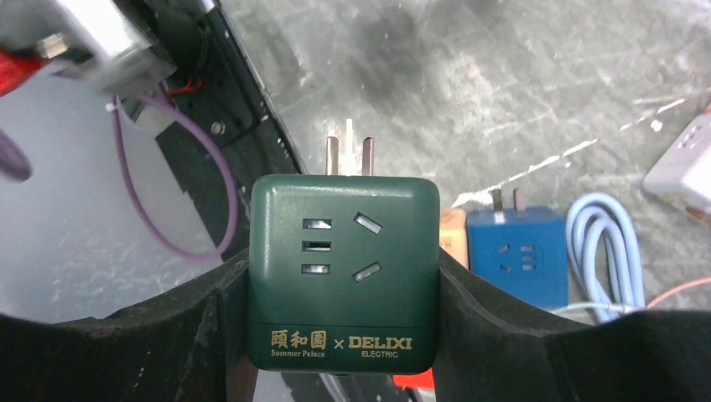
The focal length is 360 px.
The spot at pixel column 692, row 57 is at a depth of 0.242 metres.
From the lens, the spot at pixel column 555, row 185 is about 0.277 metres away.
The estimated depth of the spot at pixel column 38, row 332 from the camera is 0.041 metres.
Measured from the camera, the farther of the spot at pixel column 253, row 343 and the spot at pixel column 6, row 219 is the spot at pixel column 6, row 219.
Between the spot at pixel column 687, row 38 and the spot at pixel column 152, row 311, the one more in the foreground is the spot at pixel column 152, row 311.
